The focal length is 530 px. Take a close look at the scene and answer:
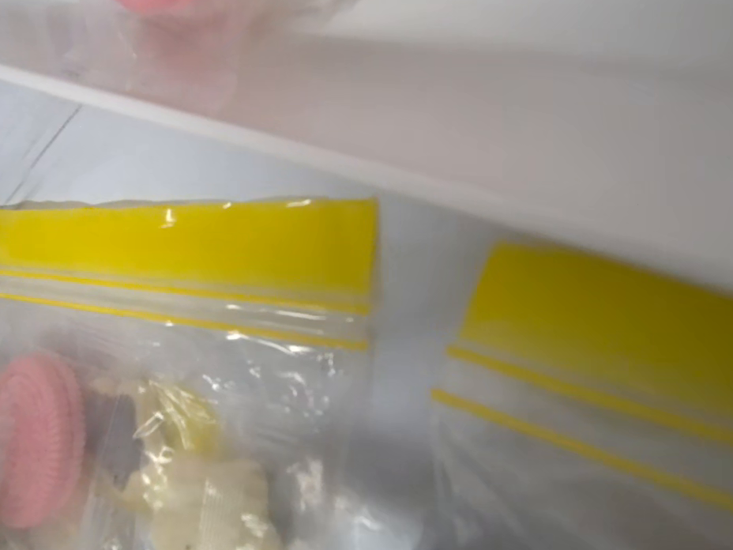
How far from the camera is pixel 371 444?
102 mm

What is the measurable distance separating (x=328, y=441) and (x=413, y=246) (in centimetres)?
3.9

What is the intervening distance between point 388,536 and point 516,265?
0.168 feet

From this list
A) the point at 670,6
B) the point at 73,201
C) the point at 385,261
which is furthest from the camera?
the point at 73,201

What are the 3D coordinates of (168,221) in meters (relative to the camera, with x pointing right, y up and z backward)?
(-0.045, 0.012, -0.115)

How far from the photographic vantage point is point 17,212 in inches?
5.31

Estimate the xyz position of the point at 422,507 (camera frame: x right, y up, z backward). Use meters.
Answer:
(0.009, -0.039, -0.099)

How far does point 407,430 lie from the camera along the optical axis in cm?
9.9

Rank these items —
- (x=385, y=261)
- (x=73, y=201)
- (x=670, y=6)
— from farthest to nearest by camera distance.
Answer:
(x=73, y=201)
(x=385, y=261)
(x=670, y=6)

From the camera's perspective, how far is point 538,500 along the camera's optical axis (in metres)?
0.09

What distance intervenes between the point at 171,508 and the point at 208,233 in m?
0.07

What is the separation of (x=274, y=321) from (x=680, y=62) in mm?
69

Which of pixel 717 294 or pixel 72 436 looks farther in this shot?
pixel 72 436

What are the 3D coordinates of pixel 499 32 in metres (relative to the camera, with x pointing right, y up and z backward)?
(0.017, 0.031, -0.084)

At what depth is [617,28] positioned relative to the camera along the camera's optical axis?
8.0 cm

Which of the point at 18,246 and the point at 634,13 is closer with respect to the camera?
the point at 634,13

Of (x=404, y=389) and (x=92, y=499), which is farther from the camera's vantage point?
(x=92, y=499)

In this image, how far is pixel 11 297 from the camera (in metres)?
0.14

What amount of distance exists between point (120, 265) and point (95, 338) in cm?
2.2

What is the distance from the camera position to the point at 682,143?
8.2 centimetres

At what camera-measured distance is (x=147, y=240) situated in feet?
0.39

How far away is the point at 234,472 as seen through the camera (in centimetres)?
11.4
